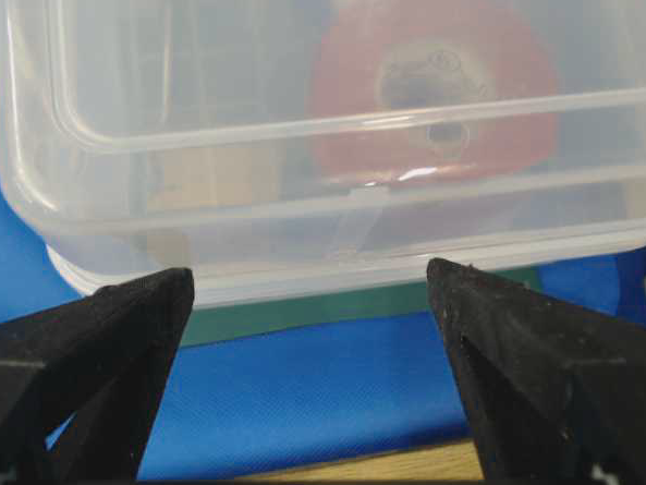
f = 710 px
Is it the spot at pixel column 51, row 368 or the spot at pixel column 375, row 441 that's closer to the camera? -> the spot at pixel column 51, row 368
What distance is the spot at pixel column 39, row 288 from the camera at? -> 0.275 m
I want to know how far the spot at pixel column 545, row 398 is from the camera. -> 0.095 m
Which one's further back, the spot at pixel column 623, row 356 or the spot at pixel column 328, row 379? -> the spot at pixel column 328, row 379
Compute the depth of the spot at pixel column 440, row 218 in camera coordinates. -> 0.226 m
